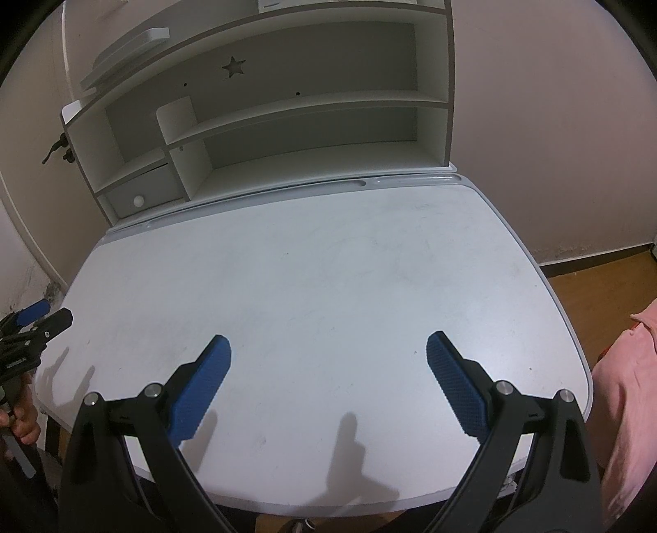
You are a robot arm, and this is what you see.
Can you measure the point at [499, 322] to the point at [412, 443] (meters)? about 0.133 m
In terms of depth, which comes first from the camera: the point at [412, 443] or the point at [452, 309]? the point at [412, 443]
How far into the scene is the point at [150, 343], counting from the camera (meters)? about 0.230 m
